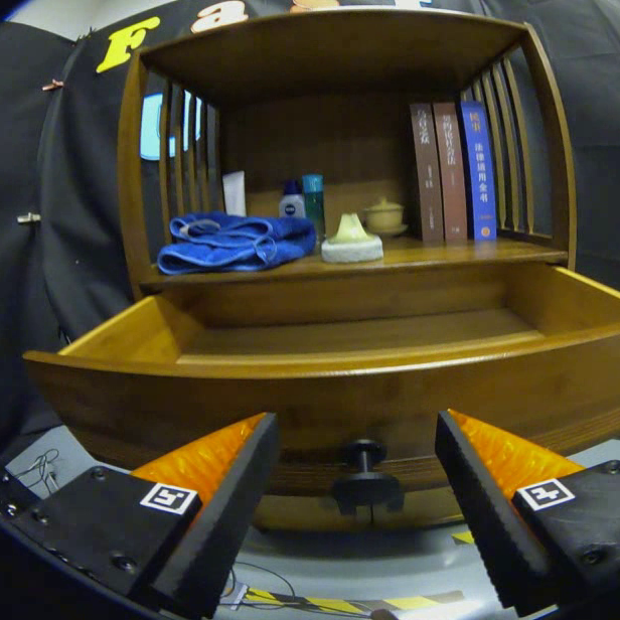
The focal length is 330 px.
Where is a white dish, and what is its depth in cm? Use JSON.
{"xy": [352, 254], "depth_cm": 37.3}
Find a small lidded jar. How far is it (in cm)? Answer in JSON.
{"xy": [384, 214], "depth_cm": 57.1}
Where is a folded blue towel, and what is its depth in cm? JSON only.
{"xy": [236, 244], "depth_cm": 37.7}
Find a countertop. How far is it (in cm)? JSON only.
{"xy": [472, 255], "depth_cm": 36.9}
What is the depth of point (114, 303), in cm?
99.5
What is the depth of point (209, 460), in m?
0.092
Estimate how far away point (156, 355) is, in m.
0.332
